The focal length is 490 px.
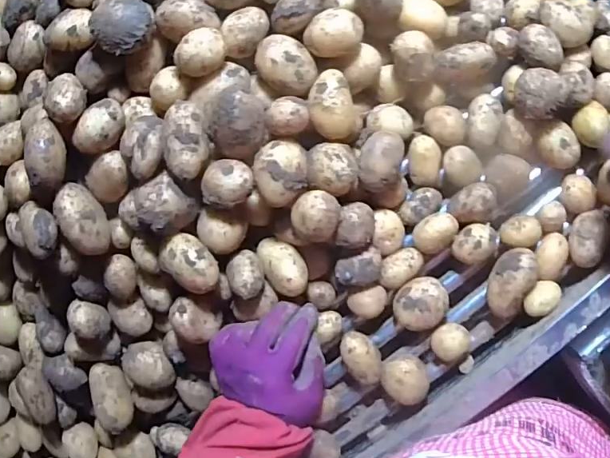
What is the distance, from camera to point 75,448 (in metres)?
0.52

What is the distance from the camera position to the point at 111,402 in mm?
495

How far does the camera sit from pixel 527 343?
0.41 metres

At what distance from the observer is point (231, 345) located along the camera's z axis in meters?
0.45

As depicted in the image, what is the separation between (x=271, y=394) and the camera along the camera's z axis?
0.43 m

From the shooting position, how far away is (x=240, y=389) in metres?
0.44

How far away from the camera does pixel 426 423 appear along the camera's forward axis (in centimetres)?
43.7

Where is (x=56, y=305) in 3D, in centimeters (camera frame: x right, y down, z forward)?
(-28.3, 8.6, 49.4)

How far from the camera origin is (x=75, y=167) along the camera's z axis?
452mm

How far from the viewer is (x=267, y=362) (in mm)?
437
